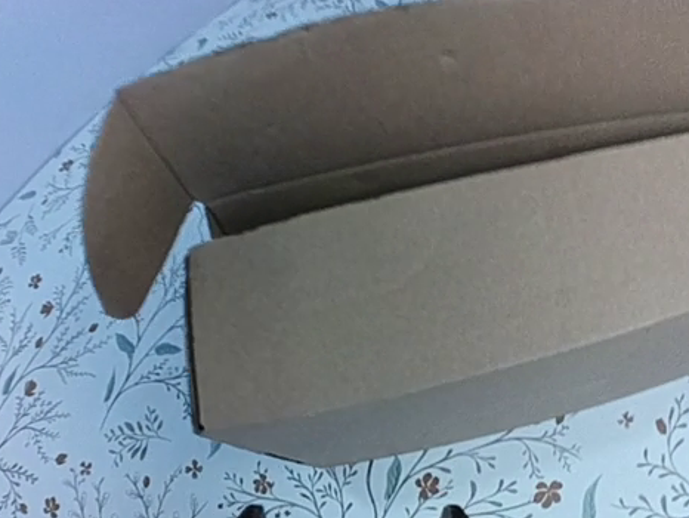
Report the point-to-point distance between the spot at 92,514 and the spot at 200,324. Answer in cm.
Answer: around 26.2 centimetres
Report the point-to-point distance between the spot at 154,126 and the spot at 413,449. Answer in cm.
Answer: around 22.5 centimetres
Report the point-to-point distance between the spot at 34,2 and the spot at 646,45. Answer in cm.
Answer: around 53.2 centimetres
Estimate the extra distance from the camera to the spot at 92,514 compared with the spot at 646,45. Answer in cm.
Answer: around 16.9 centimetres
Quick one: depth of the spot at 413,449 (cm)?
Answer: around 27.9 centimetres
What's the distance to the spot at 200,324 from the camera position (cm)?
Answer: around 14.8 centimetres
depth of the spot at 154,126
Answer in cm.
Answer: around 14.8 centimetres
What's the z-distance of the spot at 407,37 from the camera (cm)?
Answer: around 13.0 centimetres
